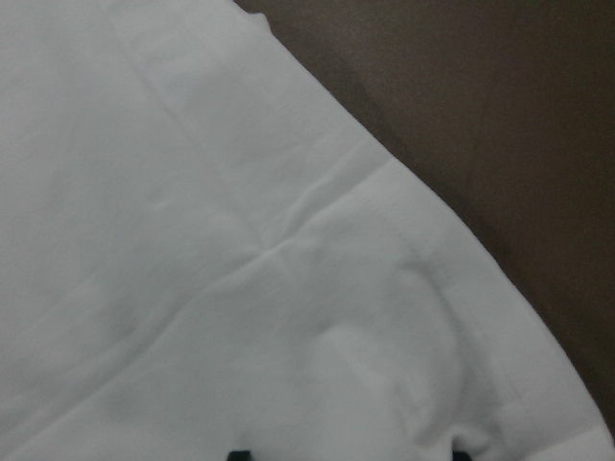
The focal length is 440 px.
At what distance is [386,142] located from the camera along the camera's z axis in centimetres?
17.7

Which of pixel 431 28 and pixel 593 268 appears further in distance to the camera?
pixel 431 28

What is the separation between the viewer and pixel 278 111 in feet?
0.622

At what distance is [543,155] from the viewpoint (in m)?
0.163

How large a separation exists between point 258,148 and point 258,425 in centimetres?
10.8

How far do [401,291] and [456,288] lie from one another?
0.063 feet

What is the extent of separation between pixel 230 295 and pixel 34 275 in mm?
94

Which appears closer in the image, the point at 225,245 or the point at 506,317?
the point at 506,317

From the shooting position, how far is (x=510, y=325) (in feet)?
0.477

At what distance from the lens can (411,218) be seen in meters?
0.166

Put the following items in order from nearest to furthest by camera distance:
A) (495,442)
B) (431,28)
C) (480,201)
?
(495,442)
(480,201)
(431,28)

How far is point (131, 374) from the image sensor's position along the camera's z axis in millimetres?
176

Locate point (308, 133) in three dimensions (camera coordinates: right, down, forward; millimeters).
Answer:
(0, -40, 183)

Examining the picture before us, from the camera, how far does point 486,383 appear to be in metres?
0.142

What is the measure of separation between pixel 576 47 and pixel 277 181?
126 millimetres

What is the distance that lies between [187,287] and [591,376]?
14.7cm

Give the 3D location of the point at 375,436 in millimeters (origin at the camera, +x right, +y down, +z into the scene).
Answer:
(22, 67, 144)

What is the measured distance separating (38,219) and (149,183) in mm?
56

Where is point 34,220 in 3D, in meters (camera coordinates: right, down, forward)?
(-0.126, -0.004, 0.204)

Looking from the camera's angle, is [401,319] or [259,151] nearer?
[401,319]

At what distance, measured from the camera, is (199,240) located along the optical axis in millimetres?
184

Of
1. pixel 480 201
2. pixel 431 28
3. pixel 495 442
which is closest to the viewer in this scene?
pixel 495 442

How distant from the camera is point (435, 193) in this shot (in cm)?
16.7
